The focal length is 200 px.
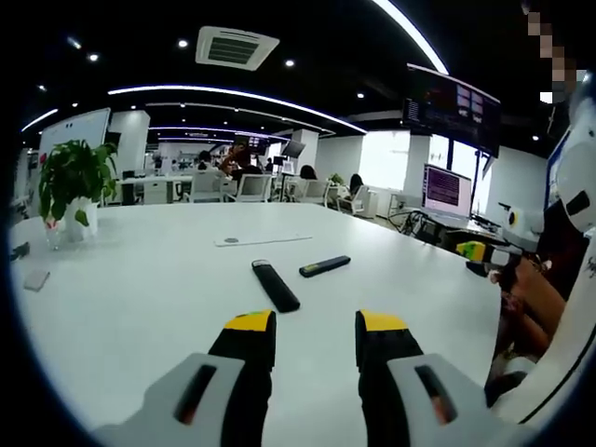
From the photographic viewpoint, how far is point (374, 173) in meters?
5.009

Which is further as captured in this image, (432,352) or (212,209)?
(212,209)

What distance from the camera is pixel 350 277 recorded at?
1.289 ft

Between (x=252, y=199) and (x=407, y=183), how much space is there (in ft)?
12.163

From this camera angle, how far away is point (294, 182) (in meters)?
3.229

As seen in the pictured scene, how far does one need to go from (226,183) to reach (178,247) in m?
2.335

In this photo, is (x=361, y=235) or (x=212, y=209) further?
(x=212, y=209)

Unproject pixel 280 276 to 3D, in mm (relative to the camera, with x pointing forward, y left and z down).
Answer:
(364, 60, 96)

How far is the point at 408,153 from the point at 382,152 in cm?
76.9

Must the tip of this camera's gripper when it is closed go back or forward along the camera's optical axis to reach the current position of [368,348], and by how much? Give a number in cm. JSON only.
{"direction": "back", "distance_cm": 5.7}

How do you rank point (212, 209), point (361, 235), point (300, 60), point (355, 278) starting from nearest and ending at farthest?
point (355, 278)
point (361, 235)
point (212, 209)
point (300, 60)

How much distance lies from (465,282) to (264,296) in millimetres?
502

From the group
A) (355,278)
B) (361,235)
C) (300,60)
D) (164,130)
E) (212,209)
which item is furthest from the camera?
(164,130)

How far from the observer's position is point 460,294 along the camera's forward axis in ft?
1.097

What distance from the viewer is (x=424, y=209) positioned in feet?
2.620

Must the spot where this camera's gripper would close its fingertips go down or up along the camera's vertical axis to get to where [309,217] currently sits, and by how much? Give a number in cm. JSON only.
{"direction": "up", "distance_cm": 9.0}

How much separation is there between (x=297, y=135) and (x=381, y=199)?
10.494 feet

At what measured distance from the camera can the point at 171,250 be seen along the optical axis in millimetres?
370

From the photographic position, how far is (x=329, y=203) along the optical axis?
3.669 meters

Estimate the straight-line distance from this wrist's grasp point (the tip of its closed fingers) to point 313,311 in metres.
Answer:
0.171

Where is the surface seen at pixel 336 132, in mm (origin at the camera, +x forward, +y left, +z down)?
(5548, -761, -2887)

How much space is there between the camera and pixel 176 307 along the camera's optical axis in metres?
0.215

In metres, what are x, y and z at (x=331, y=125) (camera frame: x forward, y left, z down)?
(5.380, -0.577, -3.062)

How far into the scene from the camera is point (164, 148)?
14.179 ft

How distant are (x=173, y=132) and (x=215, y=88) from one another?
2886 mm

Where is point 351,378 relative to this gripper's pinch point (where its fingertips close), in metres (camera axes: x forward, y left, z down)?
(0.037, -0.045, 0.115)

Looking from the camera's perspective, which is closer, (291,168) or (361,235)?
(361,235)
